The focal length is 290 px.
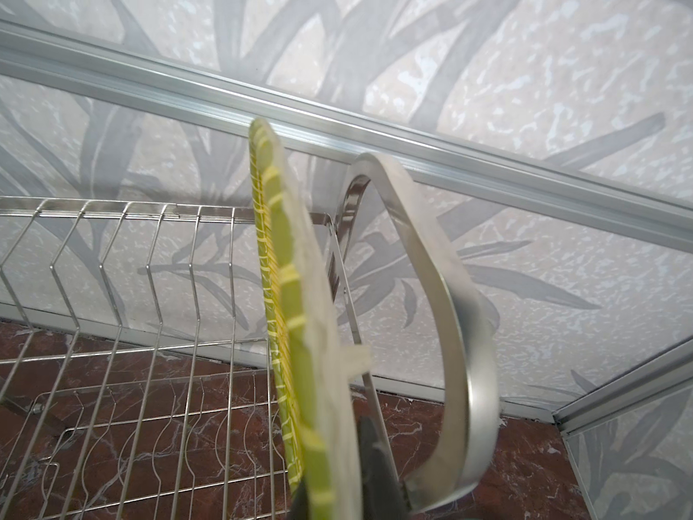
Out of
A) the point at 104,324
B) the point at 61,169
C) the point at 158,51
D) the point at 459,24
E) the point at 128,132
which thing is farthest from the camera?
the point at 104,324

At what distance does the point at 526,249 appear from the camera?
331 mm

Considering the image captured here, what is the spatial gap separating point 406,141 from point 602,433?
60.0cm

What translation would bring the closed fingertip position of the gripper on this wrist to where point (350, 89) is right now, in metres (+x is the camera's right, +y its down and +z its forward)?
(0.005, -0.180, 0.144)

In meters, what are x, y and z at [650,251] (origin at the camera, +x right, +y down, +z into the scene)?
(0.324, -0.009, 0.316)

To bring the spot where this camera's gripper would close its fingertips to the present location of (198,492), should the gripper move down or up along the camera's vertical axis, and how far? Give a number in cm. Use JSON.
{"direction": "down", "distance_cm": 22.1}

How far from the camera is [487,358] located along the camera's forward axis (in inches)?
3.62

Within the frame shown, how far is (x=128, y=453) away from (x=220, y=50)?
1.476 ft

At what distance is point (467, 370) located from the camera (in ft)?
0.30

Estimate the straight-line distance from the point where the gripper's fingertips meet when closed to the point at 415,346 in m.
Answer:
0.40

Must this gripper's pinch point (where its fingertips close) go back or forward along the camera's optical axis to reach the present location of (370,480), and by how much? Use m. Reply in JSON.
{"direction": "back", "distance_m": 0.027}

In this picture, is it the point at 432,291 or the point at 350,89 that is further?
the point at 350,89

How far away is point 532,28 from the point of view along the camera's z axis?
20.4 cm

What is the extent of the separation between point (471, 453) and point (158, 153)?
0.34 metres

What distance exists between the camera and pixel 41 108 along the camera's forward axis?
264mm

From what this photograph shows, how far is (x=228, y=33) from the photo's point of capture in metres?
0.22

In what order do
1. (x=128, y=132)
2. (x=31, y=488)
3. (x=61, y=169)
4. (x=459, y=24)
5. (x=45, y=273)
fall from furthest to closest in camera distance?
(x=45, y=273) → (x=31, y=488) → (x=61, y=169) → (x=128, y=132) → (x=459, y=24)

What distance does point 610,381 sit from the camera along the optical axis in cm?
48.2

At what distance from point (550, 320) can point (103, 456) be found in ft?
2.00

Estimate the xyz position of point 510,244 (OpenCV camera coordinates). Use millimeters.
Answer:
(181, -16, 328)

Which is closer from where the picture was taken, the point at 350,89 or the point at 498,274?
the point at 350,89

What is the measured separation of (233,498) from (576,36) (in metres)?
0.55

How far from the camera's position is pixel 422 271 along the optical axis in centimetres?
11.0

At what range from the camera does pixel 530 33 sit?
0.21m

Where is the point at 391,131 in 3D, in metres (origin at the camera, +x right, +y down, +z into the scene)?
(0.035, -0.094, 0.230)

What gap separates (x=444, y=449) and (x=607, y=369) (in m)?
0.53

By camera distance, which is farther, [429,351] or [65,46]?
[429,351]
